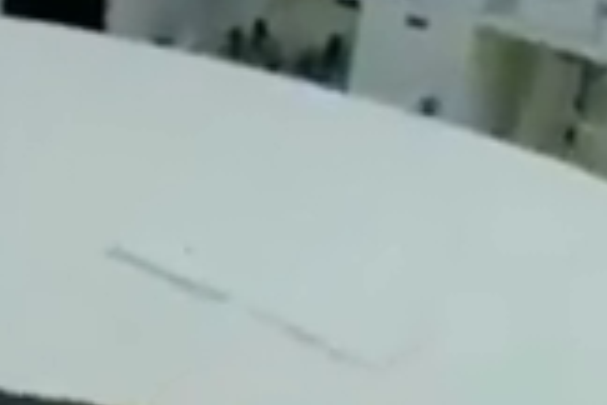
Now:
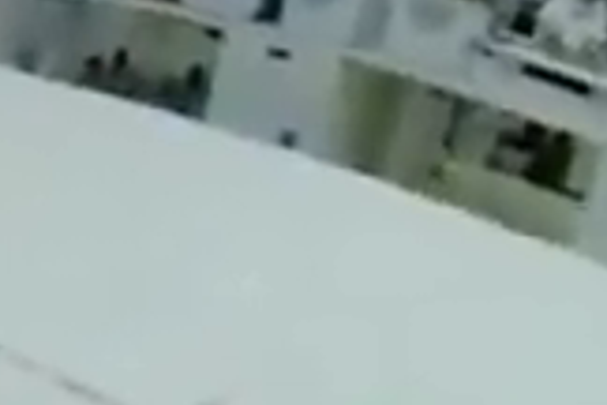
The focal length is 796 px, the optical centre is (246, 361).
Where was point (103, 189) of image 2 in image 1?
[283, 163]
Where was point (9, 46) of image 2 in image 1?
[150, 22]
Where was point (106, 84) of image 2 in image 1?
[247, 56]
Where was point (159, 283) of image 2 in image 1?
[345, 246]
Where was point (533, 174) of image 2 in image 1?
out of view
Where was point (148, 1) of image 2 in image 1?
out of view
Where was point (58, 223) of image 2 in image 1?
[251, 194]
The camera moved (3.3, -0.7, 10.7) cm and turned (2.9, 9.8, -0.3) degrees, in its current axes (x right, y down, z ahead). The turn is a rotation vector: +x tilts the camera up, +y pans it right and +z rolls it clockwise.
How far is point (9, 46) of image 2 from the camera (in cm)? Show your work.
Match in image 1: (150, 22)
Lens distortion: too large to triangulate
Estimated depth ~ 272.6 cm
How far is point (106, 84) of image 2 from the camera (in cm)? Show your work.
Match in image 1: (247, 56)
Lens distortion: too large to triangulate
Estimated depth ~ 286.4 cm
